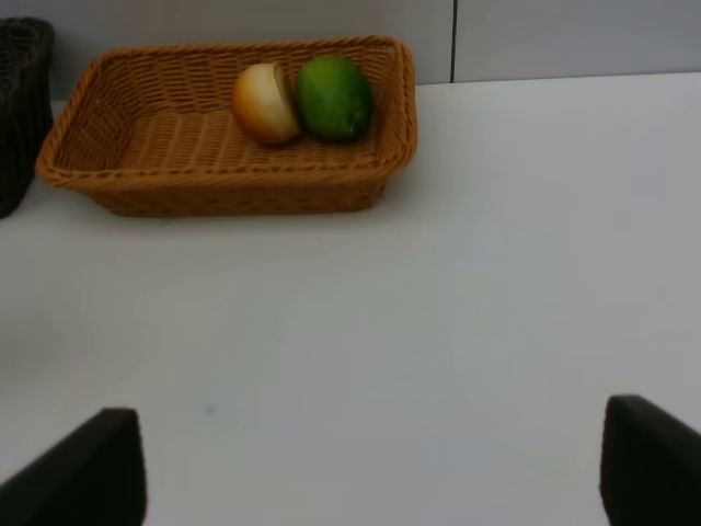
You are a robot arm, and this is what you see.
range offset point (666, 203) behind point (94, 427): 38.5 centimetres
range offset point (340, 490) behind point (687, 504): 26.1 centimetres
point (593, 499) depth value: 34.6 centimetres
